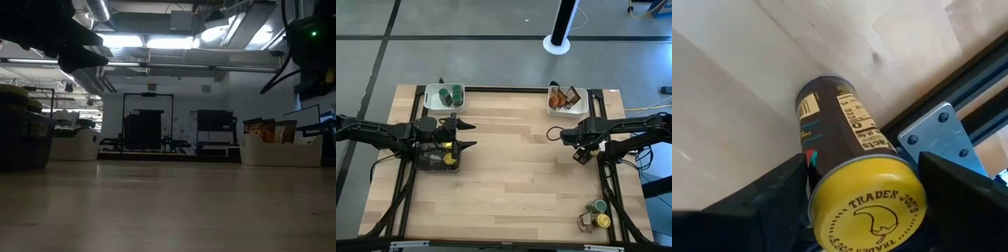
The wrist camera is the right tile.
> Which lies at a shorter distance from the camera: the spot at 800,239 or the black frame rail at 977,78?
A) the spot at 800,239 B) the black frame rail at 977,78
B
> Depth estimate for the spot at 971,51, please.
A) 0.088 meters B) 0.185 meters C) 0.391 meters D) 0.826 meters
B
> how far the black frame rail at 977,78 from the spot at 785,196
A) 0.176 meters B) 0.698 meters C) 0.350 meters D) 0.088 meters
A
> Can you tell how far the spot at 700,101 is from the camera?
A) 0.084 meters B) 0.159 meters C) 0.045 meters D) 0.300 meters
B
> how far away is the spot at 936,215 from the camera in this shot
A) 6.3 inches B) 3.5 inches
B
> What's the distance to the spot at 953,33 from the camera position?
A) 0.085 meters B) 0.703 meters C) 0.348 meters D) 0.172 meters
D
